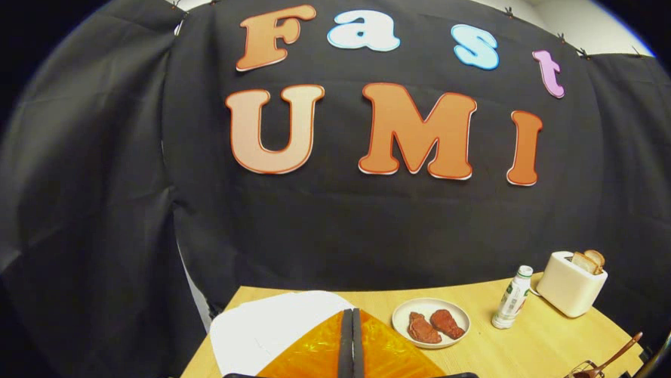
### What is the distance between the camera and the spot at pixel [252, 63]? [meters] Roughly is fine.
That's 0.69 m.

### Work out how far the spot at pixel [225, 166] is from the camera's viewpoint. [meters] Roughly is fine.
The depth is 0.77 m.

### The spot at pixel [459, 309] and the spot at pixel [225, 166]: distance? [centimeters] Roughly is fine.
Roughly 87 cm.

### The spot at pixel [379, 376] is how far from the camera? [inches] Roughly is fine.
3 in or so.

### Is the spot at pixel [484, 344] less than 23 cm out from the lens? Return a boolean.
False

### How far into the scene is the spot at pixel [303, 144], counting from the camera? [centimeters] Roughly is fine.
Close to 71 cm.

